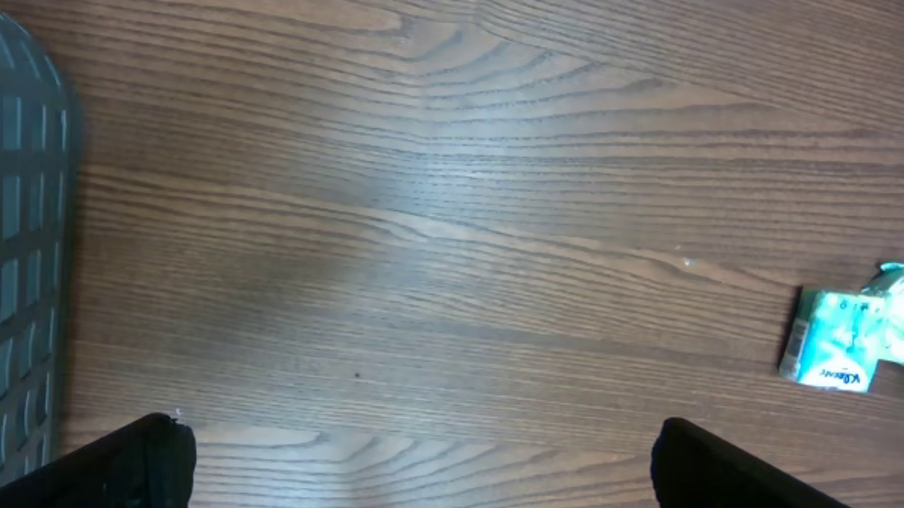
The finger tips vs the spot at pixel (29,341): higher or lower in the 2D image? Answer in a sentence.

The finger tips are lower in the 2D image.

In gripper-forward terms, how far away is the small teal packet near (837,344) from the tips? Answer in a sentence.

The small teal packet near (837,344) is 23.6 centimeters ahead.

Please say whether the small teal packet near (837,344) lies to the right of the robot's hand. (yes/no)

Yes.

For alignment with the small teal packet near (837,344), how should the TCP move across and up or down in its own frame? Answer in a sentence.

To center the small teal packet near (837,344) on the tool axis, the gripper moves 31.8 centimeters right and 14.6 centimeters down.

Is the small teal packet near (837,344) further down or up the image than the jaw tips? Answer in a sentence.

The small teal packet near (837,344) is further up in the image.

